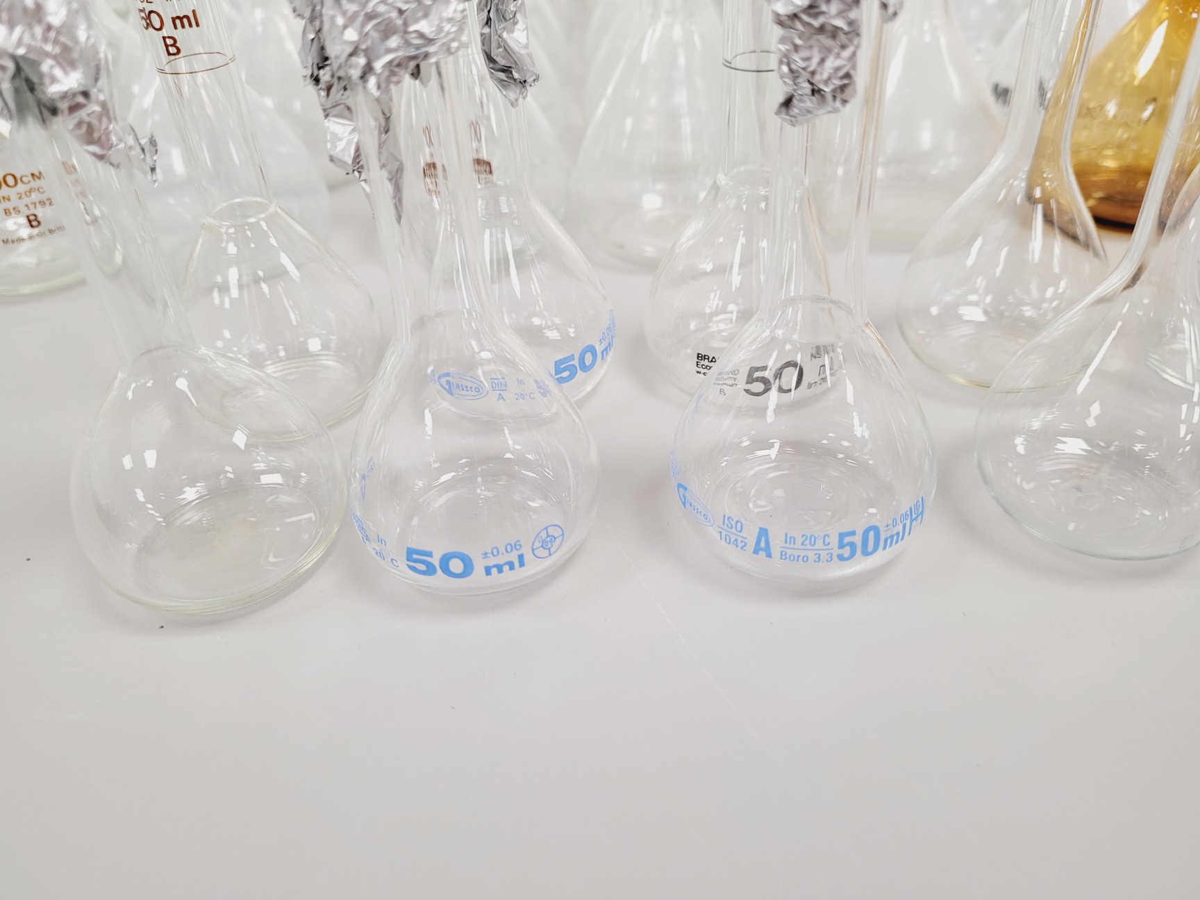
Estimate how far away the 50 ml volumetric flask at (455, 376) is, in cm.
14.4
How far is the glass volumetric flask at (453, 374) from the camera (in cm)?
14.4
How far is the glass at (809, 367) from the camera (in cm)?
13.9
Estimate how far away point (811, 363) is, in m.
0.115
